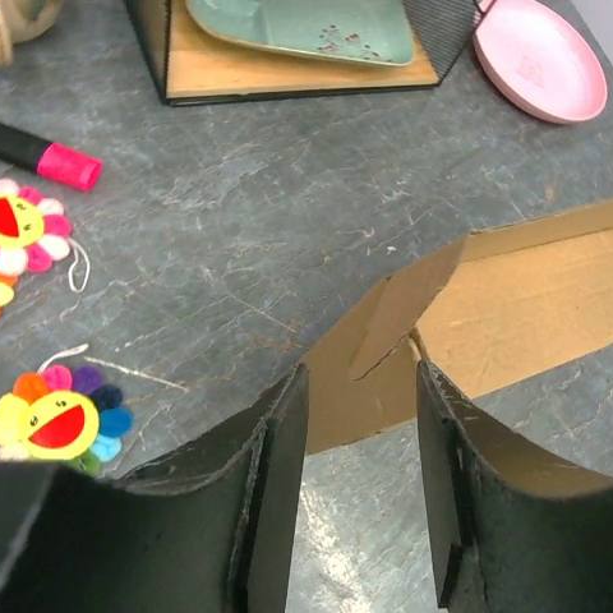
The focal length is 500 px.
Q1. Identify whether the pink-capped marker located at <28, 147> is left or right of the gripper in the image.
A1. left

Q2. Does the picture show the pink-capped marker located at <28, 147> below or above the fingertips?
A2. above

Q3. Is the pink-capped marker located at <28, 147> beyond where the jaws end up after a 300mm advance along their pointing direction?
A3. no

